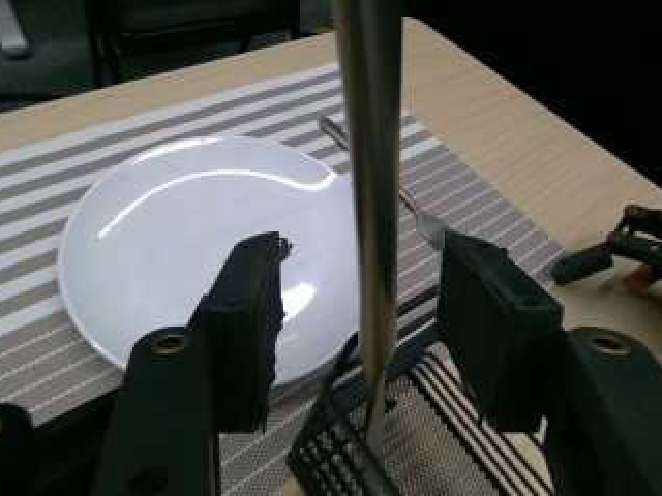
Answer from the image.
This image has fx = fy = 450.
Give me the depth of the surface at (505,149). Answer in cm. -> 42 centimetres
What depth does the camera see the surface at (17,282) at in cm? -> 27 centimetres
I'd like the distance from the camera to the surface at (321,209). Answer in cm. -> 33 centimetres
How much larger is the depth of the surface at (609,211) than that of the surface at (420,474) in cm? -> 15 centimetres
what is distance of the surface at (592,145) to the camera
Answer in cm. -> 45 centimetres
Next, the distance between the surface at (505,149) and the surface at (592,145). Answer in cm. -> 10 centimetres
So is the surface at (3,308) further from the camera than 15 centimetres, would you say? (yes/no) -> yes
